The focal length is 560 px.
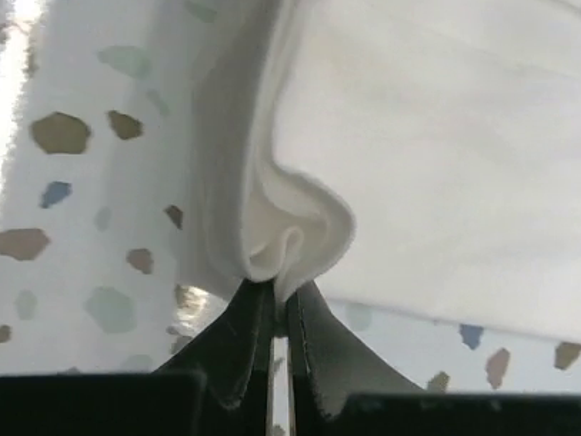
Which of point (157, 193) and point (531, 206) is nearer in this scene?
point (157, 193)

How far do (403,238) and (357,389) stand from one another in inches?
6.22

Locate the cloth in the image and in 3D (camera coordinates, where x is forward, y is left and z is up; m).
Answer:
[461,119], at (0.220, -0.067, 0.039)

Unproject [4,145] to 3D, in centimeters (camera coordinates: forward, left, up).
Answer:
(18.2, 9.3, 2.4)

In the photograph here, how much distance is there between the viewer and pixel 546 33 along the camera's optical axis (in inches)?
8.69

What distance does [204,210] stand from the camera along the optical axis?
0.198m

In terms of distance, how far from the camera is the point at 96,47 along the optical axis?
18.1 cm

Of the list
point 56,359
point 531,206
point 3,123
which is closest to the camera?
point 3,123

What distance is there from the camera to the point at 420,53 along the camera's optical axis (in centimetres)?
20.6

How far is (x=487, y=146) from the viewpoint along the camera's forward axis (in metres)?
0.227

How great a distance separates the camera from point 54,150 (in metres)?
0.186

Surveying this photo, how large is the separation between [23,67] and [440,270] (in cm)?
17.5

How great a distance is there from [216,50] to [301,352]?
5.10 inches

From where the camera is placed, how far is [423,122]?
21.6 centimetres

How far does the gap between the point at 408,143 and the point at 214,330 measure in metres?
0.141

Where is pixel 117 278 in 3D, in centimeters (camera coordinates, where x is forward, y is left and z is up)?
(20.3, 6.3, -2.2)

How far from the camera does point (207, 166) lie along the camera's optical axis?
19.3 centimetres

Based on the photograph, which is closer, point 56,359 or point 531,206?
point 56,359
